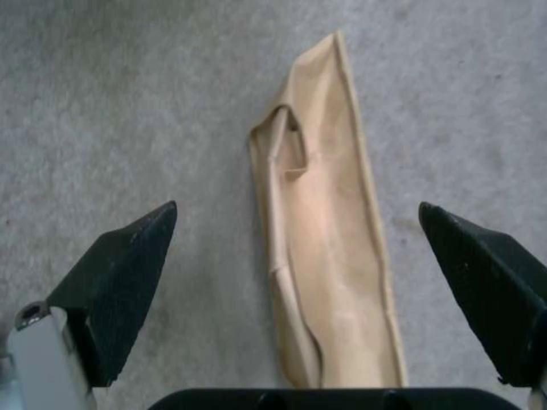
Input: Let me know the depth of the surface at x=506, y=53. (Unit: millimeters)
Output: Roughly 241 millimeters.
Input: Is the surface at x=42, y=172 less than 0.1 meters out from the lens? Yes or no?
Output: No.
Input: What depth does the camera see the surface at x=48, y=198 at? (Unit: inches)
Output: Its depth is about 8.2 inches.
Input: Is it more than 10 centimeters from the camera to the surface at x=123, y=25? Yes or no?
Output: Yes.
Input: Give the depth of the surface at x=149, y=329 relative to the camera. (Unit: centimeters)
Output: Approximately 20.9 centimeters.
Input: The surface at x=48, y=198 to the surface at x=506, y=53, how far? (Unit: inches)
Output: Roughly 15.3 inches.
